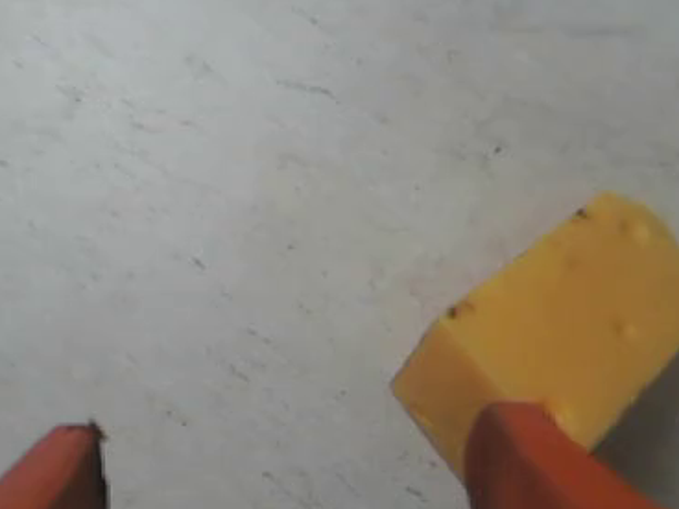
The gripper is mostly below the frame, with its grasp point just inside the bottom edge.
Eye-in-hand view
Question: What advance is still needed to bring the fingertips level with the cheese near column 569, row 316 in centimeters?
Answer: Roughly 5.3 cm ahead of the tips.

Question: How far must the arm move sideways so the gripper is aligned with the cheese near column 569, row 316 in centimeters?
Answer: My estimate is 5.1 cm to the right.

